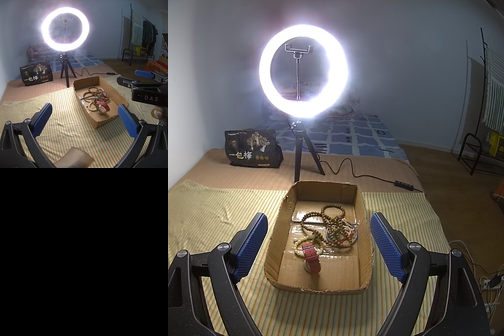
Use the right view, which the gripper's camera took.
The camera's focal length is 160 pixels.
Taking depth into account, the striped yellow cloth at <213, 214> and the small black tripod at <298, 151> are 31.5 cm apart.
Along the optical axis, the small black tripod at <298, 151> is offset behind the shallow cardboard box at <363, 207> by 12.9 cm.
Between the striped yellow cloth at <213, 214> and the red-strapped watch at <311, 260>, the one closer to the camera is the red-strapped watch.
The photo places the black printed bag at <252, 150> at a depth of 52.5 cm.
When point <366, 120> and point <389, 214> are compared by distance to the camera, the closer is point <389, 214>.
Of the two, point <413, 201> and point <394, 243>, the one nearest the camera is point <394, 243>.
